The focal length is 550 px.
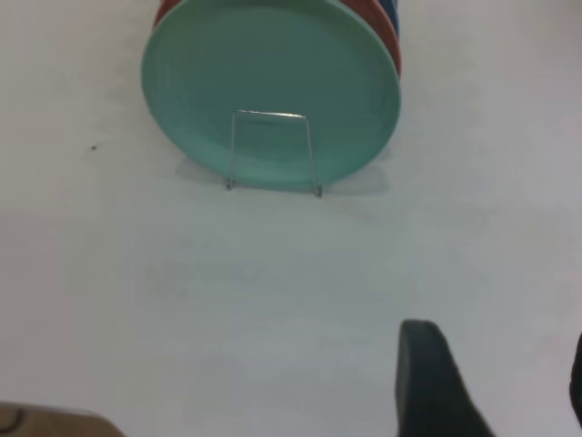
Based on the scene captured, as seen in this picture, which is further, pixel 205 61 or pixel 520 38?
pixel 520 38

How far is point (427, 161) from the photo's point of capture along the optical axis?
0.535 metres

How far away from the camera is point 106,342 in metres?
0.443

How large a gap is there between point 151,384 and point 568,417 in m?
0.314

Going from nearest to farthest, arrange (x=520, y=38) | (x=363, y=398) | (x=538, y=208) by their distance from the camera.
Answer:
1. (x=363, y=398)
2. (x=538, y=208)
3. (x=520, y=38)

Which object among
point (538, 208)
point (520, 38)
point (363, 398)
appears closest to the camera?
point (363, 398)

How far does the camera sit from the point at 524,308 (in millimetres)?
457

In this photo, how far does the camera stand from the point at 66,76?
59.6 cm

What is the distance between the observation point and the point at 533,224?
0.498 metres

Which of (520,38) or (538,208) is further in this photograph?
(520,38)

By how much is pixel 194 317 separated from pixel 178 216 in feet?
0.327

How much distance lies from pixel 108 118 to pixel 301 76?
235 mm

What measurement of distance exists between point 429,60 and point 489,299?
28.1cm

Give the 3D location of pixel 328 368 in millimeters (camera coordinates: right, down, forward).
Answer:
(33, 113, 432)

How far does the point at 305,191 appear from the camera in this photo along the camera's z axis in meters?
0.517

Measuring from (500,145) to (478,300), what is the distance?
17.2 centimetres

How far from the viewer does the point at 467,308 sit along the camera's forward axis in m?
0.457

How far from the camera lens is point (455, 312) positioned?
1.493 feet

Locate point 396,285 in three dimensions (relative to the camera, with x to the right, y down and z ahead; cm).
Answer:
(9.3, 5.3, 46.8)

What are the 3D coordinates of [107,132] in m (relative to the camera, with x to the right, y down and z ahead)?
(-0.178, -0.091, 0.555)

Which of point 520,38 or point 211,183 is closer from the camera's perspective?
point 211,183

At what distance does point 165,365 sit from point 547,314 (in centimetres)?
30.9

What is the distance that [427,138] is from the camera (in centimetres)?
55.0
